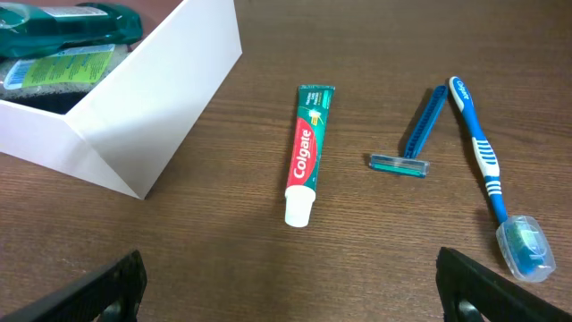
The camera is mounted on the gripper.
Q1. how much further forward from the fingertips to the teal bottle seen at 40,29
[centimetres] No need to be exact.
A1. 18 cm.

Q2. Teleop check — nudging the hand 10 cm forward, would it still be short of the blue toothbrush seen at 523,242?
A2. No.

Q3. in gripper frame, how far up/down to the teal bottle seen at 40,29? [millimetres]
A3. Up by 70 mm.

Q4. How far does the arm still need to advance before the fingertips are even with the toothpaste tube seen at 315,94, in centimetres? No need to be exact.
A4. 19 cm.

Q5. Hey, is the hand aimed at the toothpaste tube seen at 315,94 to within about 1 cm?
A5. No.

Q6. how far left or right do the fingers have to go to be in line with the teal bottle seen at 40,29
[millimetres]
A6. Left by 196 mm.

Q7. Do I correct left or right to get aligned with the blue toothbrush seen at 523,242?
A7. Right.

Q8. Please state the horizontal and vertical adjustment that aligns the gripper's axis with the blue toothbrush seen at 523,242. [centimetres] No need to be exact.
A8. Right by 14 cm / down by 5 cm.

